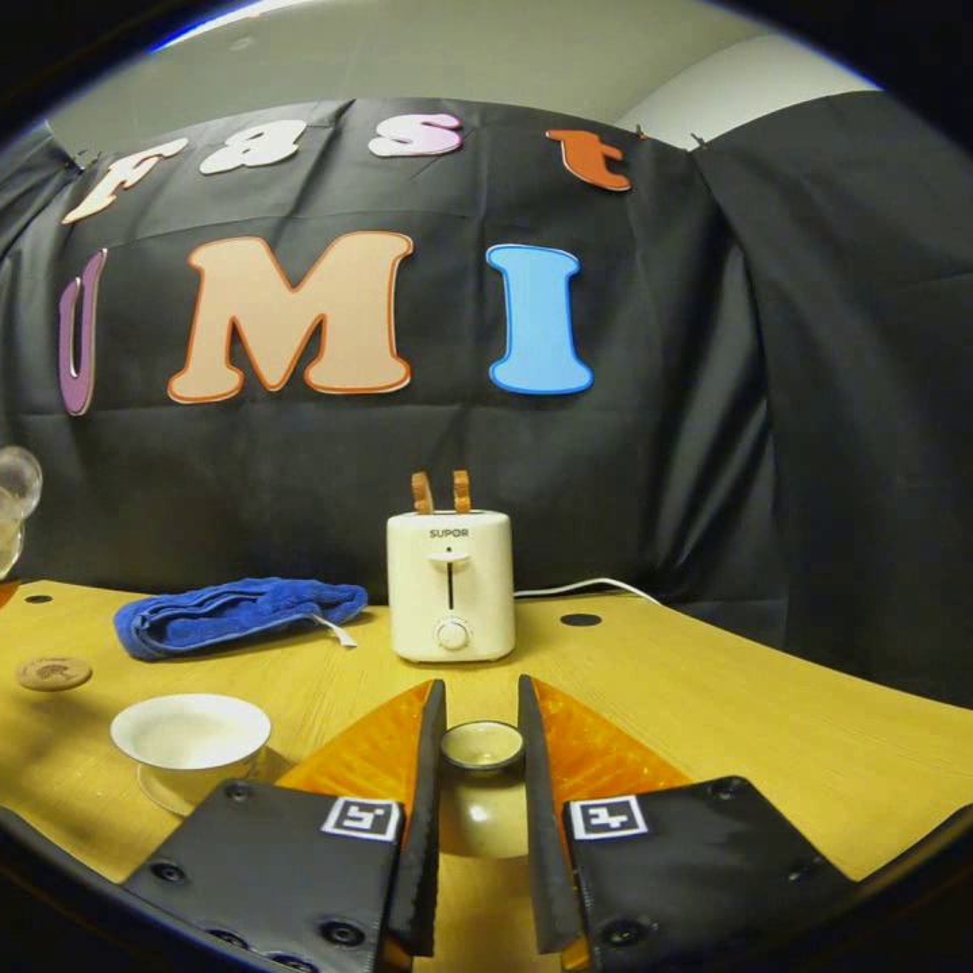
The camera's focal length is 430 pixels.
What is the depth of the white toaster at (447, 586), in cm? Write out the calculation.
Physical size ≈ 13.4 cm
Edge pixels: (388, 588), (512, 584)
Size in pixels = √((512 − 388)² + (588 − 584)²) = 124 px
Depth = focal length × physical size ÷ size in pixels = 430 × 13.4 ÷ 124 = 46.5 cm
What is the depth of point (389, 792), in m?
0.073
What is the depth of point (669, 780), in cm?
7.2
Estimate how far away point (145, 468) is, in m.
0.549
